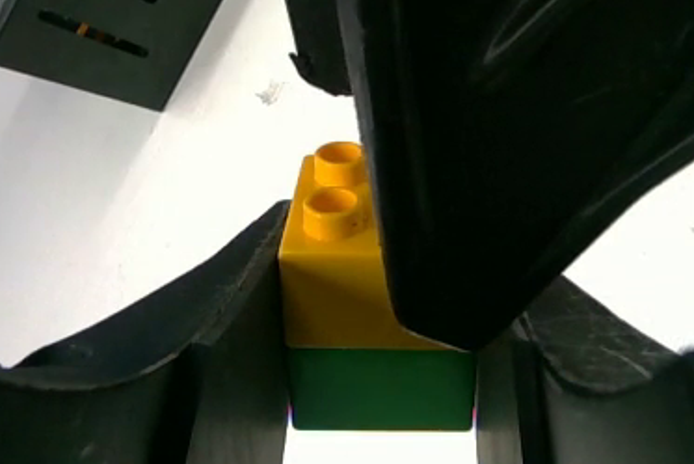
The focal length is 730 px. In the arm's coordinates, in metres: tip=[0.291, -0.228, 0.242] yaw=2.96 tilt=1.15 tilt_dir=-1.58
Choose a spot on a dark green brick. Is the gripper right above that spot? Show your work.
Dark green brick: at (345, 388)
Spot straight below the gripper: (382, 221)
Gap right in the image ≈ 0.003 m
Gap up in the image ≈ -0.030 m
Image right, in the arm's axes = (cos(yaw), sin(yaw)) = (cos(2.96), sin(2.96)) = (-0.984, 0.181)
Image up, in the arm's axes = (-sin(yaw), cos(yaw)) = (-0.181, -0.984)
Move = gap right × image right + gap up × image up = 0.003 × (-0.984, 0.181) + (-0.030) × (-0.181, -0.984) = (0.002, 0.030) m
Target = tip + move = (0.291, -0.228) + (0.002, 0.030) = (0.293, -0.198) m
Length of the move = √(0.002² + 0.030²) = 0.030 m
Lined up (within 0.02 m)? 0.030 ≥ 0.02, so no
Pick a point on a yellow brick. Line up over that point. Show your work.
Yellow brick: at (332, 265)
Spot straight below the gripper: (382, 221)
Gap right in the image ≈ 0.009 m (measured parallel to the ground, though from here the point appears left of the landing spot)
Gap up in the image ≈ -0.011 m
Image right, in the arm's axes = (cos(yaw), sin(yaw)) = (cos(2.96), sin(2.96)) = (-0.984, 0.181)
Image up, in the arm's axes = (-sin(yaw), cos(yaw)) = (-0.181, -0.984)
Move = gap right × image right + gap up × image up = 0.009 × (-0.984, 0.181) + (-0.011) × (-0.181, -0.984) = (-0.007, 0.012) m
Target = tip + move = (0.291, -0.228) + (-0.007, 0.012) = (0.284, -0.216) m
Length of the move = √((-0.007)² + 0.012²) = 0.014 m
Lined up to begin with (within 0.02 m)? 0.014 < 0.02, so yes
